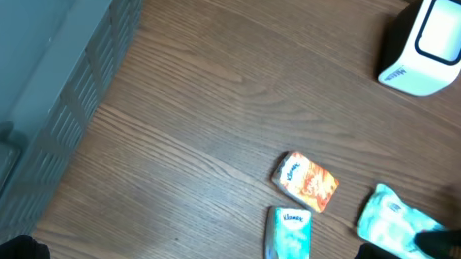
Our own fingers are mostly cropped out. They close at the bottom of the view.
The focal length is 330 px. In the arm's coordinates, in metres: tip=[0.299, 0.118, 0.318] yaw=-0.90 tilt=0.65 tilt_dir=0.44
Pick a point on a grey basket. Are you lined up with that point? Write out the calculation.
Grey basket: pixel (4, 32)
Going straight down, the gripper lands at: (152, 213)
Offset right in the picture ≈ -0.189 m
Offset up in the picture ≈ 0.215 m
Picture right, in the arm's axes = (cos(yaw), sin(yaw)) = (cos(-0.90), sin(-0.90)) = (0.622, -0.783)
Picture up, in the arm's axes = (-sin(yaw), cos(yaw)) = (0.783, 0.622)
Move = offset right · picture right + offset up · picture up = -0.189 · (0.622, -0.783) + 0.215 · (0.783, 0.622) = (0.051, 0.282) m
Goal = tip + move = (0.299, 0.118) + (0.051, 0.282) = (0.350, 0.400) m
Distance to move = √(0.051² + 0.282²) = 0.287 m
Lined up (within 0.02 m)? 0.287 ≥ 0.02, so no
